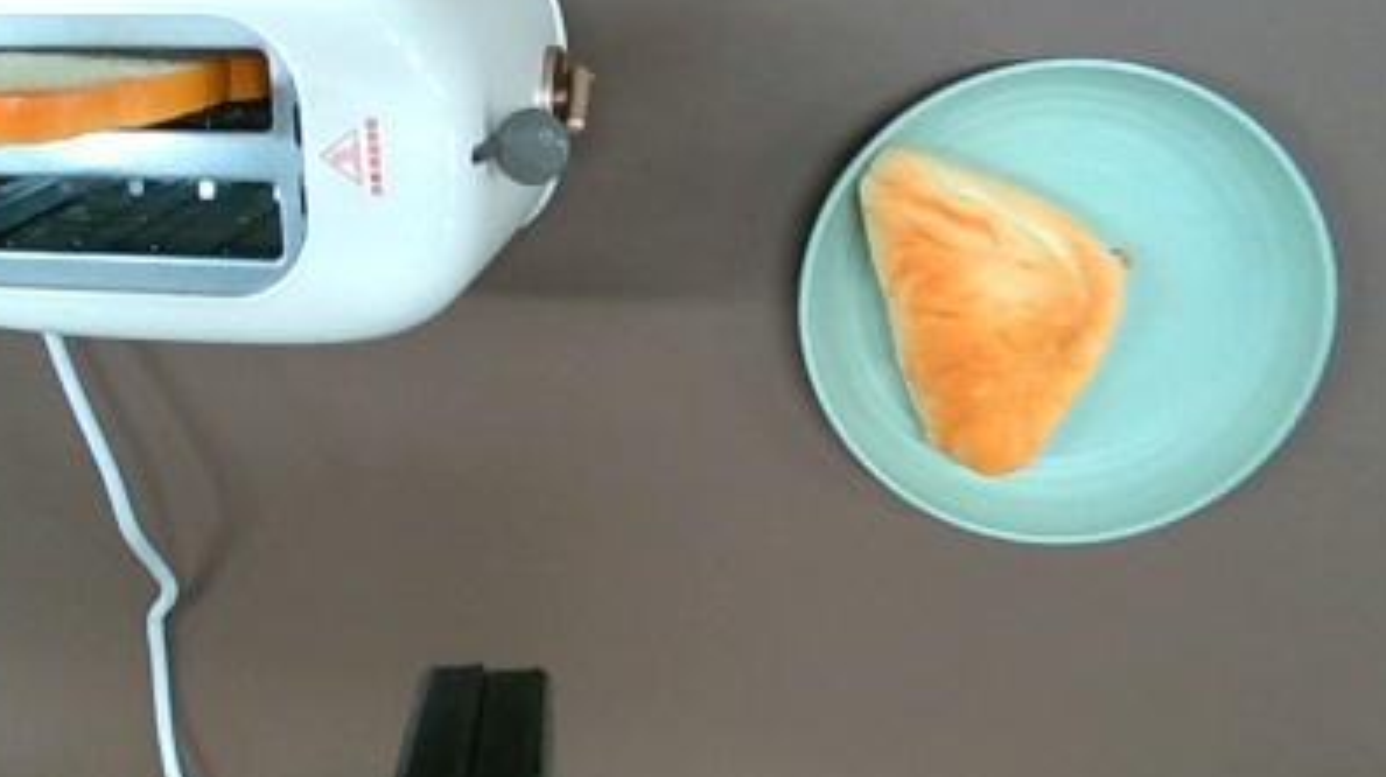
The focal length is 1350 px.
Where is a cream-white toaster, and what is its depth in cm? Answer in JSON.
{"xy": [215, 131], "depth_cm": 42.2}
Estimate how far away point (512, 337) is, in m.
0.593
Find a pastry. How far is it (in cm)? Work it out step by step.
Location: (992, 299)
Endpoints: (869, 245), (1088, 384)
Span in the image = √((1088 - 869)² + (384 - 245)²) = 259 px
Physical span ≈ 10.4 cm
Distance = focal length · physical span / span in the image = 1350 · 10.4 / 259 = 54.2 cm
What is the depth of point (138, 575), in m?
0.667
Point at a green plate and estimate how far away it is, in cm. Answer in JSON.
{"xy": [1226, 204], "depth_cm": 51.3}
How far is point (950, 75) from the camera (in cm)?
52.7
